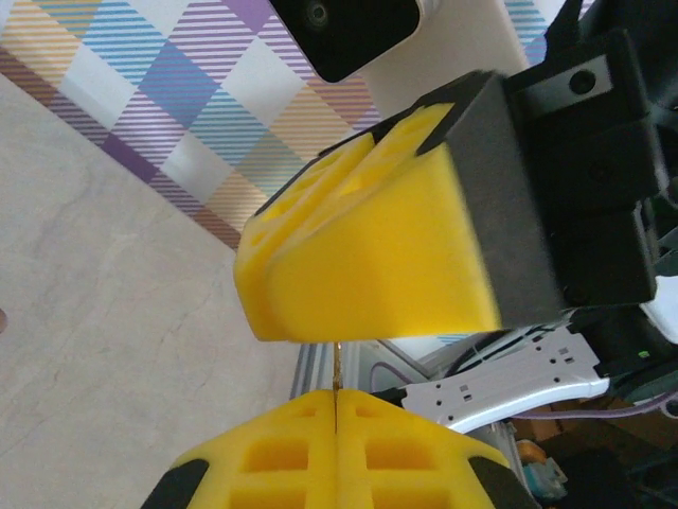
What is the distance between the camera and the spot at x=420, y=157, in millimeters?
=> Approximately 75 millimeters
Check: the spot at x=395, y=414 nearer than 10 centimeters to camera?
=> Yes
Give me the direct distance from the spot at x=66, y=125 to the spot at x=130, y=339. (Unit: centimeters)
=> Approximately 32.9 centimeters
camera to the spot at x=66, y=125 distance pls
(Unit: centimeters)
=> Approximately 56.3 centimeters
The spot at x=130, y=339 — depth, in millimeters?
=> Approximately 442 millimeters
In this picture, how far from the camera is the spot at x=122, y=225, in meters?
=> Approximately 0.527 meters
